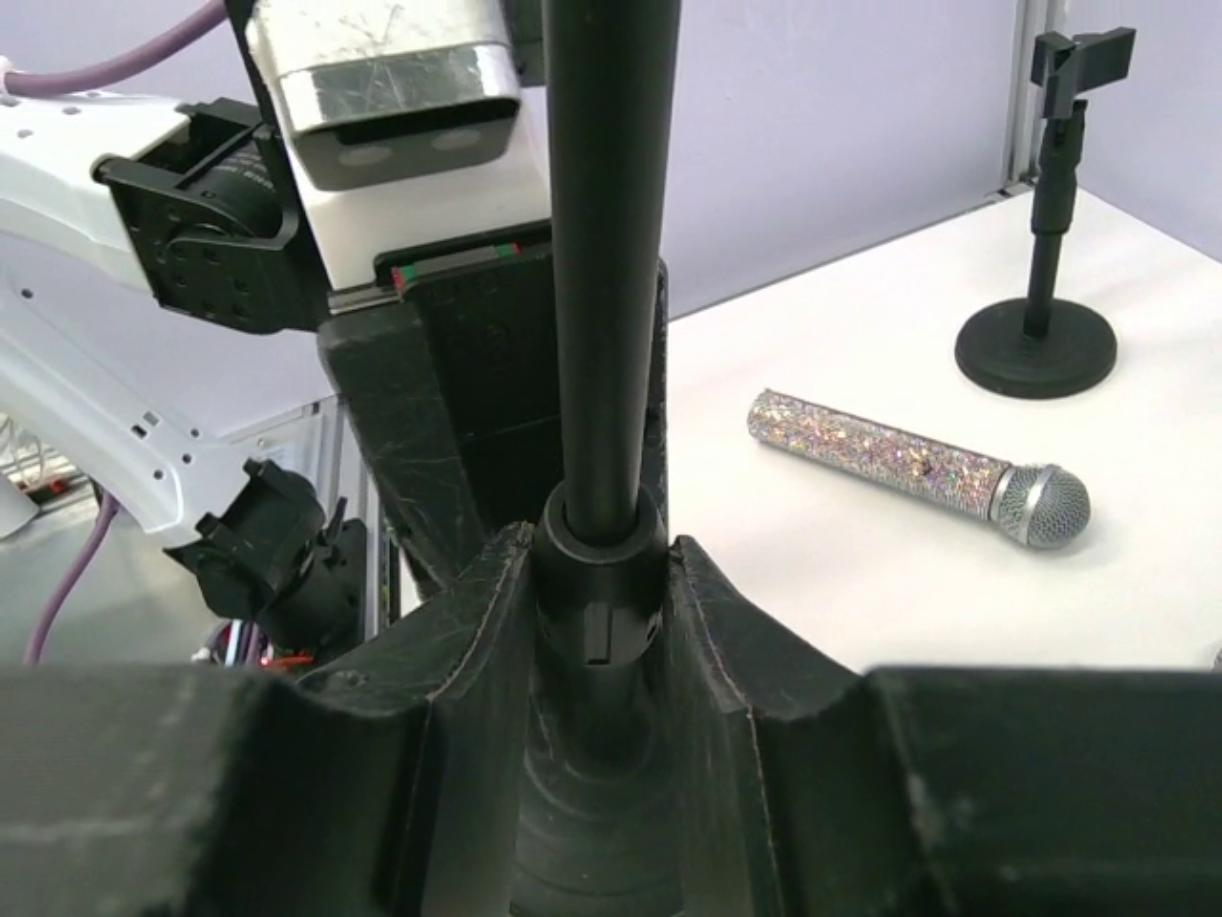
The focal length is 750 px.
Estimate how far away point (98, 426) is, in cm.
41.3
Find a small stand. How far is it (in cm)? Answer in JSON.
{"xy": [1041, 325], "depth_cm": 55.3}
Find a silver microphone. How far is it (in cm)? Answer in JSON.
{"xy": [917, 461], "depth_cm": 48.3}
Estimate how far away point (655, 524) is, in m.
0.123
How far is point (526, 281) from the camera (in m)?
0.163
